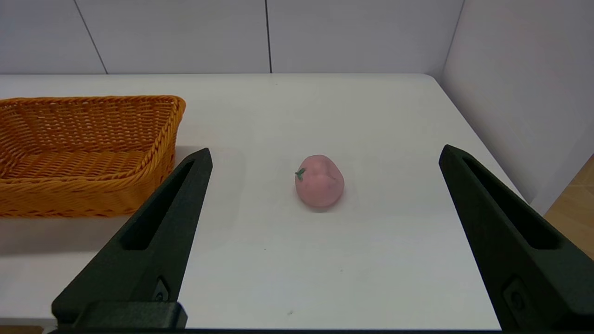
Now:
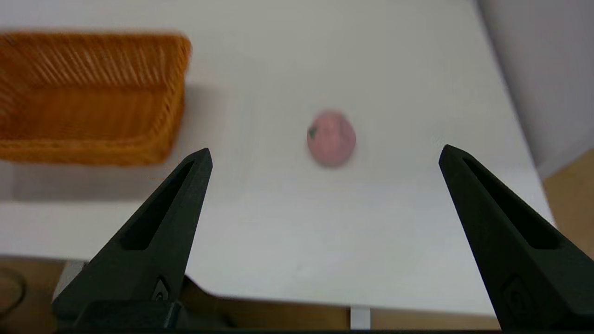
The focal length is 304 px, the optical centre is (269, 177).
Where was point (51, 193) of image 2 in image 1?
[27, 243]
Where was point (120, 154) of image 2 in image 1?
[103, 190]
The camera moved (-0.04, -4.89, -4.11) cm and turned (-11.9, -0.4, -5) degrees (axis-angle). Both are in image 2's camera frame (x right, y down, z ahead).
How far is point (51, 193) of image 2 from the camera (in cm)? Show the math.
Same point in image 1: (27, 243)
Lens distortion: too large to triangulate
Depth by eye ≈ 47.4 cm
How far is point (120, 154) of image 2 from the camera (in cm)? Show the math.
Same point in image 1: (103, 190)
Lens distortion: too large to triangulate
Depth by eye ≈ 42.4 cm
